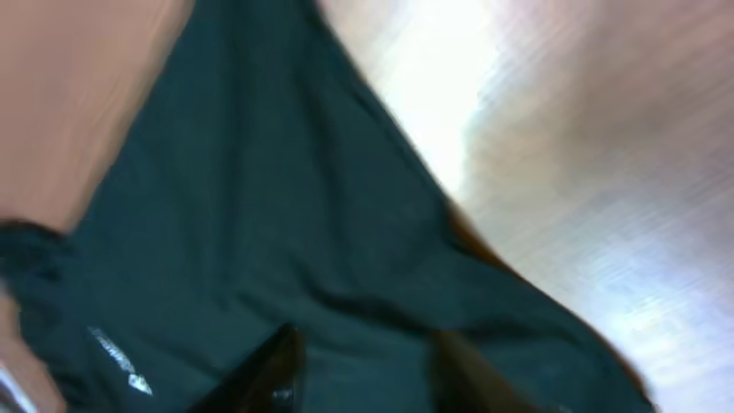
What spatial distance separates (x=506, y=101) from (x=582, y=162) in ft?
0.169

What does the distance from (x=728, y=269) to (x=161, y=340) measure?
0.463 m

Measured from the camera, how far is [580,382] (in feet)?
0.784

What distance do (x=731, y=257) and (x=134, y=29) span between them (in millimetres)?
395

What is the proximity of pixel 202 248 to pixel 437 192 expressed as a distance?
0.211 metres

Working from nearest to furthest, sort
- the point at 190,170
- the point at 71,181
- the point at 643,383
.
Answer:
1. the point at 643,383
2. the point at 190,170
3. the point at 71,181

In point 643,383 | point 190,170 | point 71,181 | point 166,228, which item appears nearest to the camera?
point 643,383

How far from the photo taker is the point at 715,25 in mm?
161

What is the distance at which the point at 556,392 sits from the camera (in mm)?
248

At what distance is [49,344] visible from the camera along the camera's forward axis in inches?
19.07

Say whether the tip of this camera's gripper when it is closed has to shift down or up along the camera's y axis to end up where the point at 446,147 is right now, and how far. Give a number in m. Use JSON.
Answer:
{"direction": "up", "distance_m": 0.069}

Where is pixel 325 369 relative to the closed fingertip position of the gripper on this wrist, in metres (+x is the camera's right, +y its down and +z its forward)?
(-0.033, 0.107, 0.224)

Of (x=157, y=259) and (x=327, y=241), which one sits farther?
(x=157, y=259)

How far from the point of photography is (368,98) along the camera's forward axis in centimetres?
22.6

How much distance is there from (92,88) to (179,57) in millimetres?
102

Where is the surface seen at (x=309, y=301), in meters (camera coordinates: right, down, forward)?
(-0.044, 0.077, 0.298)

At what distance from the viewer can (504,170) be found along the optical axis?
212 millimetres

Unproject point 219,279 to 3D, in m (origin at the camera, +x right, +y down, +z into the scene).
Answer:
(-0.127, 0.065, 0.326)

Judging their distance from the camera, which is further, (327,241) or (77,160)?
(77,160)

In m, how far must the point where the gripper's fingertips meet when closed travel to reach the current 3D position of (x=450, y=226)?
0.152

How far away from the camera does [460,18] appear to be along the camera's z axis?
0.638ft

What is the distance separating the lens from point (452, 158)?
8.68 inches

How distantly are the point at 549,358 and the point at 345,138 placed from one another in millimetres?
195

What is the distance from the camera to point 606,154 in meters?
0.192

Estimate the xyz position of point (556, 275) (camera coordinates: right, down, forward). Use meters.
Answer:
(0.116, 0.042, 0.222)

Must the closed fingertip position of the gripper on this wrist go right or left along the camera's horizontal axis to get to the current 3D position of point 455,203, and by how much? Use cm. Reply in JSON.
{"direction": "right", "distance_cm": 5.7}
